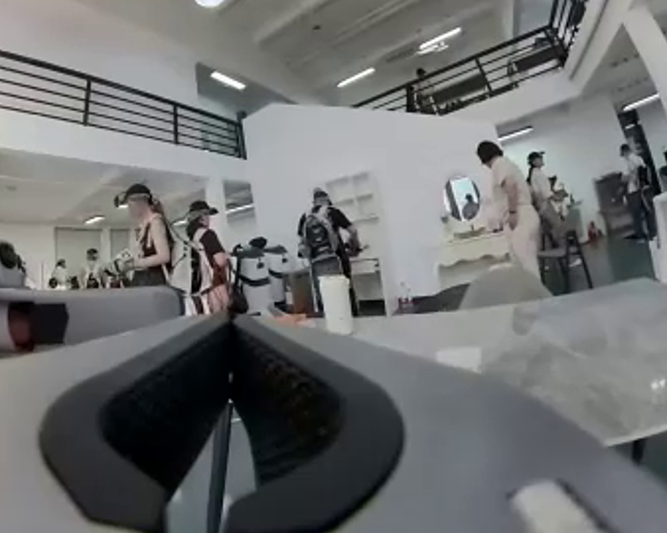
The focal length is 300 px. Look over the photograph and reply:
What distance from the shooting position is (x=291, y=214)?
15.961 ft

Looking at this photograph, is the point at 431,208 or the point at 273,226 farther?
the point at 273,226

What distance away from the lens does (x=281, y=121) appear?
4664 millimetres

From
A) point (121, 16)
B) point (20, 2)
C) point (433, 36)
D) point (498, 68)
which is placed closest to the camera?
point (20, 2)

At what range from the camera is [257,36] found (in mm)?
5542

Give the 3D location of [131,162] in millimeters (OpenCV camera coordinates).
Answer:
(-2629, -1250, 3120)

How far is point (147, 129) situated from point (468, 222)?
4603mm

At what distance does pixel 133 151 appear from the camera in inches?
122.82

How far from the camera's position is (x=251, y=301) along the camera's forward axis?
3922mm

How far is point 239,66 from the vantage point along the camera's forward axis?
17.250 feet

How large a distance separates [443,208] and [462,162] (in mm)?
627

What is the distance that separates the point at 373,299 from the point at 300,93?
6.07 m

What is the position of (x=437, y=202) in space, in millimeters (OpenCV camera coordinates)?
(1357, -763, 3913)

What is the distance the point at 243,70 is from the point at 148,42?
2.48m

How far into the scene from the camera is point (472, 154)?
368.1cm

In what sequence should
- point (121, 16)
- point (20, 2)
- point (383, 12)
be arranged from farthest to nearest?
point (383, 12) → point (121, 16) → point (20, 2)

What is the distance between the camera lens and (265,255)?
4321 mm

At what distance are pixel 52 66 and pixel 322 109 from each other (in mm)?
4059

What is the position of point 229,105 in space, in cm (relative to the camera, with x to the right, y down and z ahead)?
(-222.1, -358.1, 572.6)

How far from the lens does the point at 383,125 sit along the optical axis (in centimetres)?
398.8

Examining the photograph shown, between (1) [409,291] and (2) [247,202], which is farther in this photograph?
(2) [247,202]

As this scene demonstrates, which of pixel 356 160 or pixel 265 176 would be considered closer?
pixel 356 160

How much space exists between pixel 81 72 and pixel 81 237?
4.64 meters
